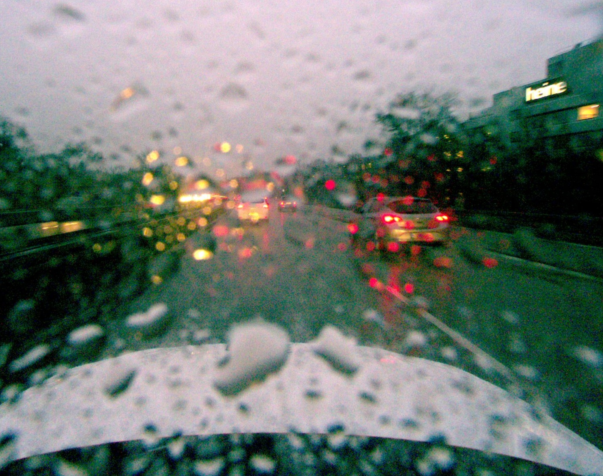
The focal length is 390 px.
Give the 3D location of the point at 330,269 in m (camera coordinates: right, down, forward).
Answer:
(0.53, 0.61, 8.32)

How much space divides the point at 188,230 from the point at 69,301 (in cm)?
1079

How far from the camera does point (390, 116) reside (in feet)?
98.6

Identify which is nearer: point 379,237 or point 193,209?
point 379,237

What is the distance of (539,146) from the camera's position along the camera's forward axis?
148 feet

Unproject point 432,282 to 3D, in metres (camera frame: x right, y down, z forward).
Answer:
(2.84, 0.93, 9.41)

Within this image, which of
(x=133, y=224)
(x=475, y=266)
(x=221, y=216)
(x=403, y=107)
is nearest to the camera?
(x=475, y=266)

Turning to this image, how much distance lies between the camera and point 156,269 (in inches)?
323

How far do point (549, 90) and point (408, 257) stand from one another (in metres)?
64.5

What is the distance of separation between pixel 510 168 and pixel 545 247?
4325cm

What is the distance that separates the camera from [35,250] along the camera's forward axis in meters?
5.64

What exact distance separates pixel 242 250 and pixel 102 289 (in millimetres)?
14104

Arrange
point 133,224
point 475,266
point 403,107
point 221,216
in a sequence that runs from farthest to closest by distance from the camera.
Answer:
1. point 403,107
2. point 221,216
3. point 133,224
4. point 475,266

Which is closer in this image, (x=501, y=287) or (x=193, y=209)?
(x=501, y=287)

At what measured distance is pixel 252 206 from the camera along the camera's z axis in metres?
20.2

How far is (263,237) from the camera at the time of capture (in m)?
20.3

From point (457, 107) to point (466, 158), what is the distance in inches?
165

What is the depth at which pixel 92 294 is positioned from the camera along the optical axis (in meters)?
5.80

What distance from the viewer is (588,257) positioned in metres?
10.1

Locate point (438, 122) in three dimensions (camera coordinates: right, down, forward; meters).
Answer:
(9.38, -7.99, 28.15)

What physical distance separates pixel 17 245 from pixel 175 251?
495 cm

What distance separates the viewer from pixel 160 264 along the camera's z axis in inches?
339

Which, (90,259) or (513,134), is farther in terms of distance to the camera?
(513,134)
